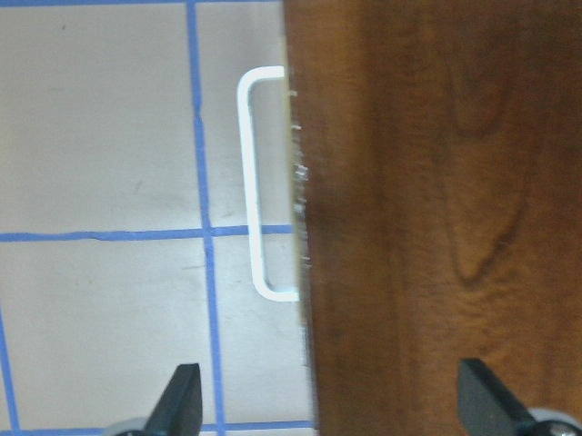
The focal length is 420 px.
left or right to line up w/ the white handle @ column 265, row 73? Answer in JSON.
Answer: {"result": "left"}
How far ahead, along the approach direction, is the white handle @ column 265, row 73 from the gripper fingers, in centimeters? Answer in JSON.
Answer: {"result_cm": 29.9}
